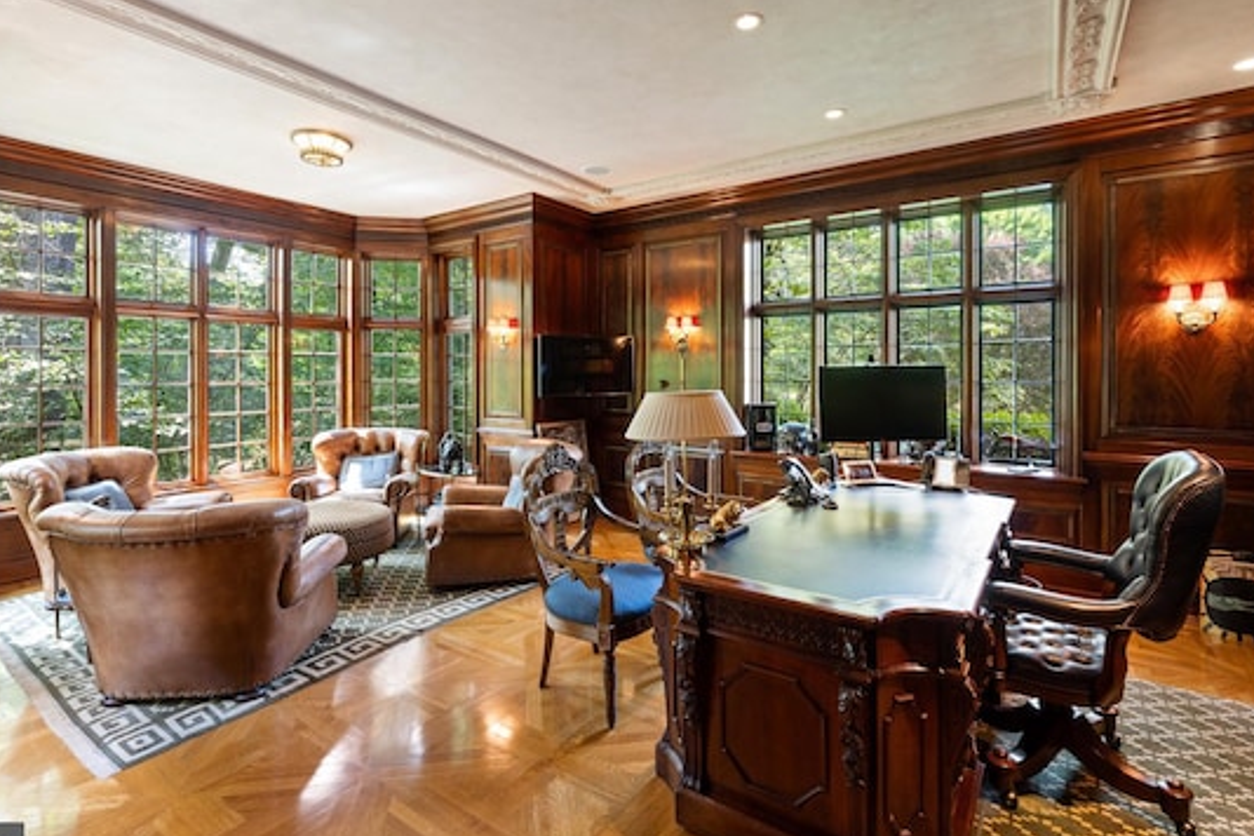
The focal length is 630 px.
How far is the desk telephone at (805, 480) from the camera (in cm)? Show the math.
Edges: (779, 494), (834, 494)
Real size across the view ~ 24.8 cm
Apparent size = 834 - 779 = 55 px
Depth = focal length * real size / apparent size = 630 * 24.8 / 55 = 284.1 cm
